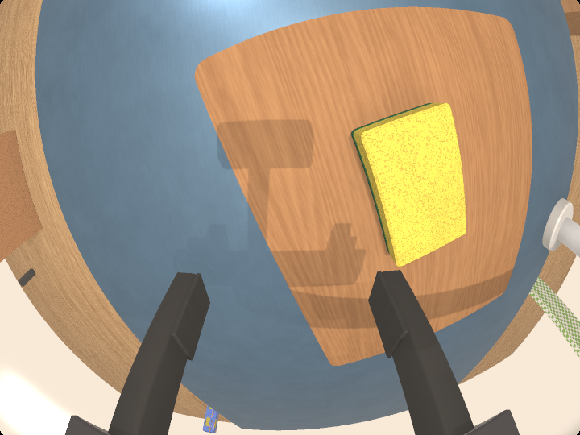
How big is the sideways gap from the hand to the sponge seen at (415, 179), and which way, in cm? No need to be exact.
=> About 8 centimetres right, I think.
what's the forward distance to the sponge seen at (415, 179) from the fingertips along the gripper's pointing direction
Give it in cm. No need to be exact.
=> 5 centimetres in the pointing direction.
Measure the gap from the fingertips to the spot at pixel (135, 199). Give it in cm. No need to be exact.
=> 15 centimetres.
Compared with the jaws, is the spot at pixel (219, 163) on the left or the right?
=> It's left for the spot at pixel (219, 163).
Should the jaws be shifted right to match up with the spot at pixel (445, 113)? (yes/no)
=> Yes.
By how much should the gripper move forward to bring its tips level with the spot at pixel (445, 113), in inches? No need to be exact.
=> About 2 inches, forward only.
